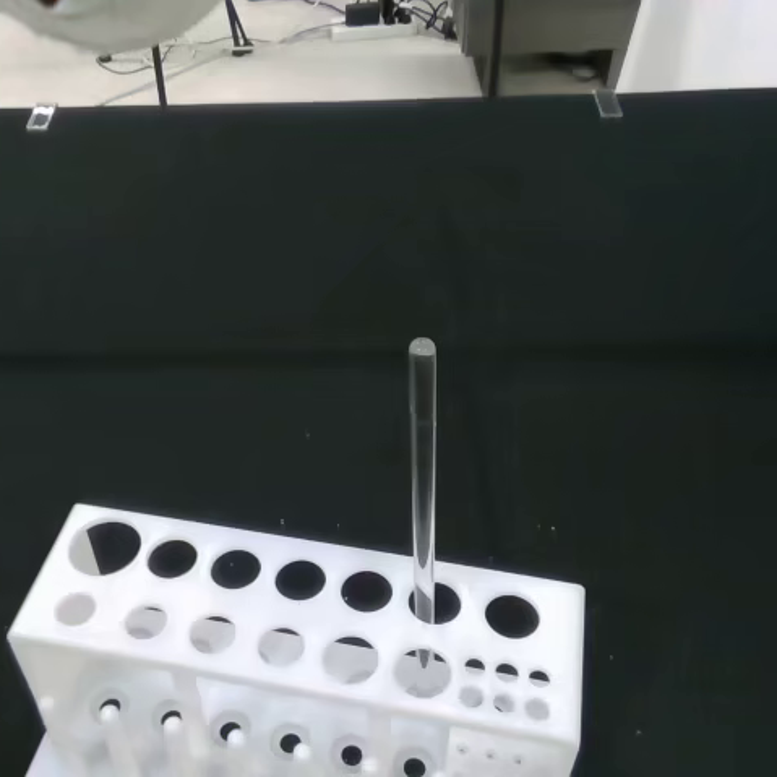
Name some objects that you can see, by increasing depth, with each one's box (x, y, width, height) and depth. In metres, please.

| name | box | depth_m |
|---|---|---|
| glass stirring rod | [409, 337, 27, 286] | 0.283 |
| white test tube rack | [8, 504, 576, 273] | 0.396 |

